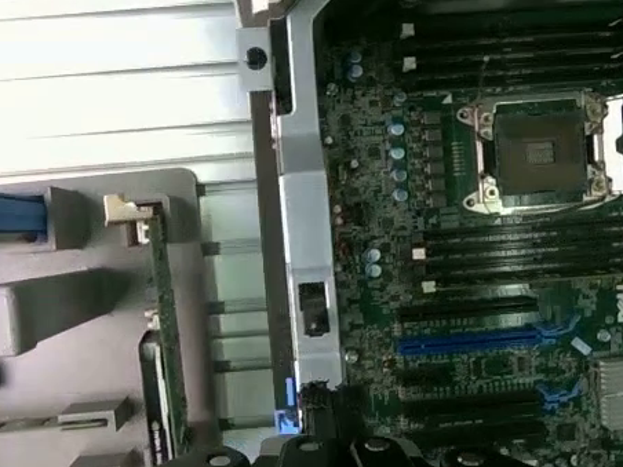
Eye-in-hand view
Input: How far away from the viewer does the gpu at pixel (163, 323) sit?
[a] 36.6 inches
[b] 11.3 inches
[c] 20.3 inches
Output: b
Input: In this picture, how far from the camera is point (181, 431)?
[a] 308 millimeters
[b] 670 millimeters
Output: a
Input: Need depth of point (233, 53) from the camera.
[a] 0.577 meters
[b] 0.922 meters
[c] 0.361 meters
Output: c
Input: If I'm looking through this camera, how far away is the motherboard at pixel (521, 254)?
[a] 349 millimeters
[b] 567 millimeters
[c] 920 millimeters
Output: a
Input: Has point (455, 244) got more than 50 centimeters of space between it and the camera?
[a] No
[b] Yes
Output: a
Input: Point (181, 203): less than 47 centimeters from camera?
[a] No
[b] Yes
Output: b
